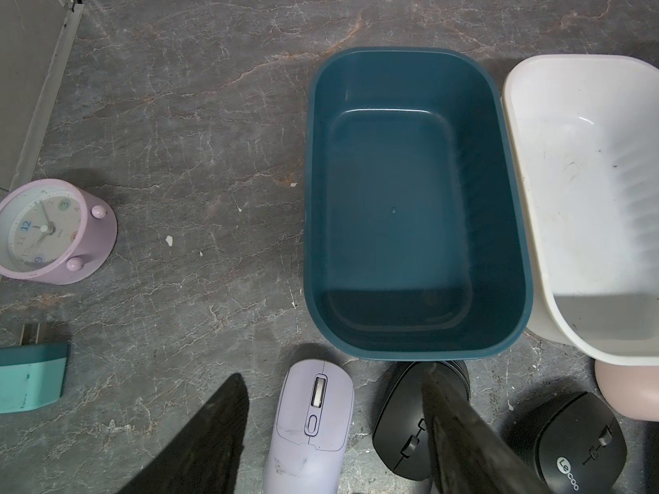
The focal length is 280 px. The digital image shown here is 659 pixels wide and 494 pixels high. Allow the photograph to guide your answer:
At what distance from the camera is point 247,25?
0.33 meters

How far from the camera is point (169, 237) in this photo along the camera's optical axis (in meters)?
0.27

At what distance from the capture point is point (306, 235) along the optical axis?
0.20 metres

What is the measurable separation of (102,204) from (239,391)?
10.60 inches

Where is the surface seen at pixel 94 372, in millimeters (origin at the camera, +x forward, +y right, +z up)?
(247, -202, -101)

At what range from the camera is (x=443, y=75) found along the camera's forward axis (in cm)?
25.6

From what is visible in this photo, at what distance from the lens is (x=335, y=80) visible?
25.6cm

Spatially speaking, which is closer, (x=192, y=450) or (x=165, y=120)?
(x=192, y=450)

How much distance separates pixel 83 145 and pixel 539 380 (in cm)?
49.6

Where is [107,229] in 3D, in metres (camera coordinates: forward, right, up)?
(0.260, -0.205, 0.015)

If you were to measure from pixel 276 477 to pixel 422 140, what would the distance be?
0.30 metres

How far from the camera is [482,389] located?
0.24 meters

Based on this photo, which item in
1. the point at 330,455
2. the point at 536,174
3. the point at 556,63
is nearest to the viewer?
the point at 330,455

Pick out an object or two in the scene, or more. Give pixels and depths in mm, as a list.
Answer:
- round clock [43,230]: 246 mm
- purple mouse [309,428]: 205 mm
- black mouse [407,424]: 212 mm

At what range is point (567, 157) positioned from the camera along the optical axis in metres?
0.29

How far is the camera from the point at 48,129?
30.0 centimetres

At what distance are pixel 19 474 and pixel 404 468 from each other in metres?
0.30

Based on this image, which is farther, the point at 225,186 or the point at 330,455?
the point at 225,186
